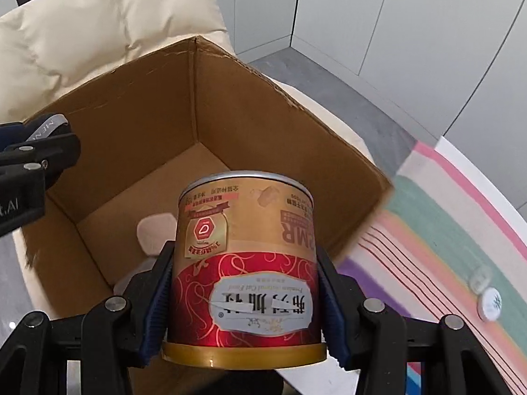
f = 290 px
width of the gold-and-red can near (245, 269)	4.8 cm
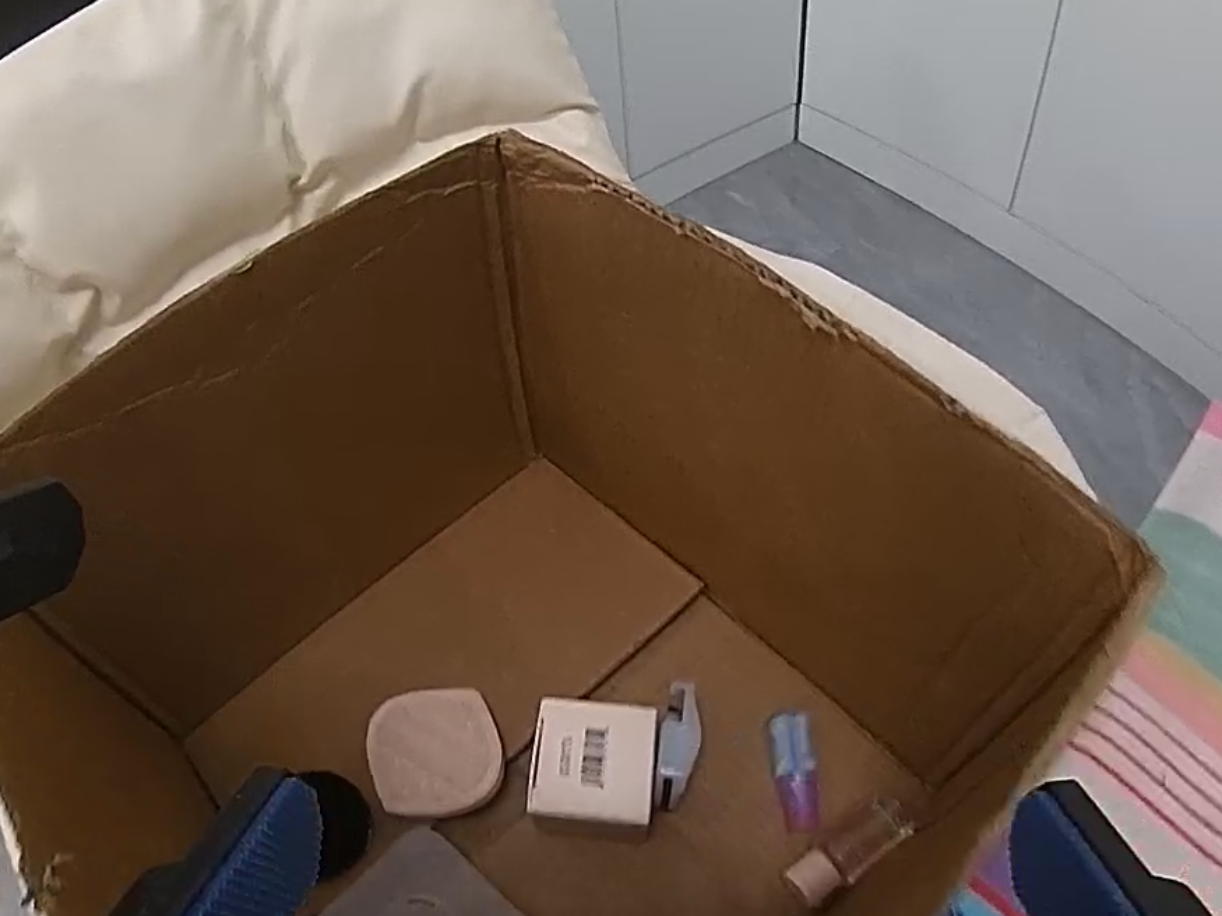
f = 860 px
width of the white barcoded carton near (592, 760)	5.2 cm
